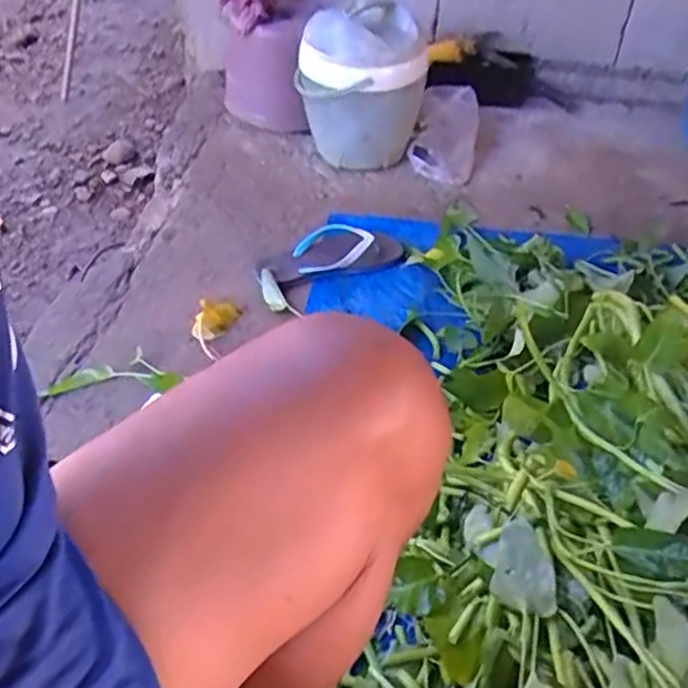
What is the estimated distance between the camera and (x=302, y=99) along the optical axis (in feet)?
4.20

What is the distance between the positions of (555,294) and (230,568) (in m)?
0.83

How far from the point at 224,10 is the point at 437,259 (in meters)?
0.67

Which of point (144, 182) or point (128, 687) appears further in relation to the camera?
point (144, 182)

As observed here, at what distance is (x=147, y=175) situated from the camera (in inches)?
69.13

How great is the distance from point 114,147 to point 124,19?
0.80 meters

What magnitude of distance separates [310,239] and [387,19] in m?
0.37

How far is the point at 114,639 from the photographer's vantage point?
33.2 centimetres

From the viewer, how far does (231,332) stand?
104.3 centimetres

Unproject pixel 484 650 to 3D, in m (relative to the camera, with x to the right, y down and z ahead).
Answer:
(0.127, 0.277, 0.636)

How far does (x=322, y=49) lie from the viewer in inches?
47.04

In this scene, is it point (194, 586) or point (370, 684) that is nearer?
point (194, 586)

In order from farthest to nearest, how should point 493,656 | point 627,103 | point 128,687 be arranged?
point 627,103 → point 493,656 → point 128,687

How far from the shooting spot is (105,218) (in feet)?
5.53

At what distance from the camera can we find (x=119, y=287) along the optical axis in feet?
3.72

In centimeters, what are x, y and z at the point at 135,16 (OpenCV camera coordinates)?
(-69.9, -110.2, 237.0)

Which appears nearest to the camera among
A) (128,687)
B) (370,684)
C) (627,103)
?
(128,687)

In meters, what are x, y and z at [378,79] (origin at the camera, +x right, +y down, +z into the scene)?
(0.058, -0.443, 1.180)

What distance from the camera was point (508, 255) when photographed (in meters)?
1.14

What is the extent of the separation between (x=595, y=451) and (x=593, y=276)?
1.695 ft

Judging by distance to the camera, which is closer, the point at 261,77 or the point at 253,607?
the point at 253,607

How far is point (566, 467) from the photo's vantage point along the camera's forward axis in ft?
2.26

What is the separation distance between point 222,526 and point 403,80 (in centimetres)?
99.8
